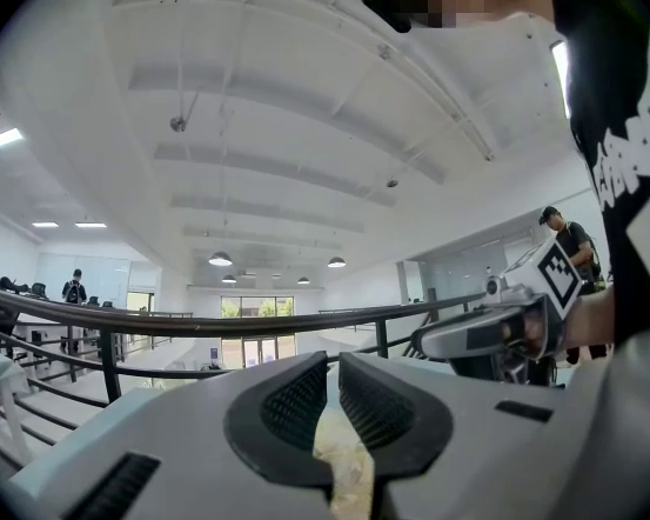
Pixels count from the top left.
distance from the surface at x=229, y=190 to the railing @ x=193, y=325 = 4.06 meters
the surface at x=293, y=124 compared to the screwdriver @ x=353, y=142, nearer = not in the image
